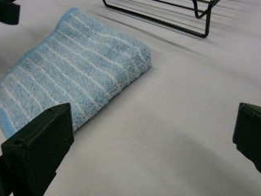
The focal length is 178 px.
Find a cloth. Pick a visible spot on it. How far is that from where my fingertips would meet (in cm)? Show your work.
Where the fingertips would meet: pixel (150, 108), depth ~ 11.2 cm
Cloth: pixel (74, 74), depth ~ 18.9 cm
Forward = object depth - fingertip depth = 18.9 - 11.2 = 7.7 cm
Right of the fingertips ~ -7.5 cm
Down from the fingertips ~ -3.2 cm
Straight-line distance = sqrt(forward**2 + right**2 + down**2) = sqrt(7.7**2 + (-7.5)**2 + (-3.2)**2) = 11.2 cm
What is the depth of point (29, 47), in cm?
29.0
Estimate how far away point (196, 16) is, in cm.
23.5
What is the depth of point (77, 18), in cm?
22.8
